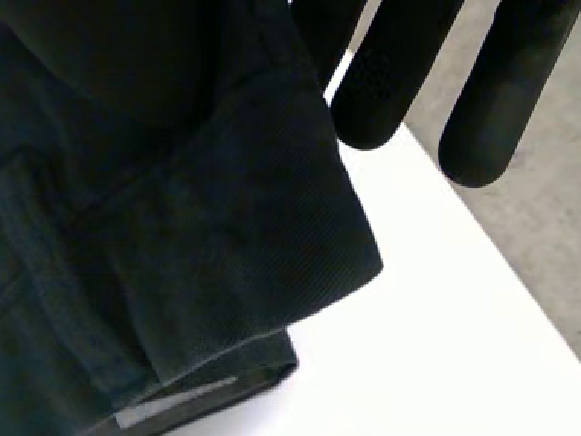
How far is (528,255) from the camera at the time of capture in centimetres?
64.8

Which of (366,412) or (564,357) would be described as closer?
(366,412)

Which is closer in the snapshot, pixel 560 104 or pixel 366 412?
pixel 366 412

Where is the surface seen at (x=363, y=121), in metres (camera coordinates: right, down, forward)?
(0.017, -0.022, 0.137)

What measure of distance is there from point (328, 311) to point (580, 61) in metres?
0.38

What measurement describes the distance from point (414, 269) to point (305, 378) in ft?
0.61

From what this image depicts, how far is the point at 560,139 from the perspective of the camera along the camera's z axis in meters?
0.61

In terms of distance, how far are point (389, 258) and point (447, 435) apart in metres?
0.14

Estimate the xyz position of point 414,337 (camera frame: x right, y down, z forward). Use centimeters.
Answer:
(9.1, 8.8, 45.4)

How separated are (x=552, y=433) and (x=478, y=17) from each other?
0.41m

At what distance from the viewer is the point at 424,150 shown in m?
0.69

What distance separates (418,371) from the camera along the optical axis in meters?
0.43

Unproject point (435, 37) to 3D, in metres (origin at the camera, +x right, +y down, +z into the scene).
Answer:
(0.033, -0.041, 0.133)

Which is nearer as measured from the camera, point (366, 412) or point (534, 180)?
point (366, 412)

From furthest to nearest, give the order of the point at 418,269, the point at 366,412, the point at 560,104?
the point at 560,104 > the point at 418,269 > the point at 366,412

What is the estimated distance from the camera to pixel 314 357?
0.37m

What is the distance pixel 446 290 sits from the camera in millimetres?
528

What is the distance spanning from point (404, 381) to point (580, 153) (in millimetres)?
330

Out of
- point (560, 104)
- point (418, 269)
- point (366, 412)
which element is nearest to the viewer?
point (366, 412)

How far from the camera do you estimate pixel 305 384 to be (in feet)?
1.17

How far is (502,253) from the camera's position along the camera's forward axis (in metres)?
0.66

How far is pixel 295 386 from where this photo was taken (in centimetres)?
34.9

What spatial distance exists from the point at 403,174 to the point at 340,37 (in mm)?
480
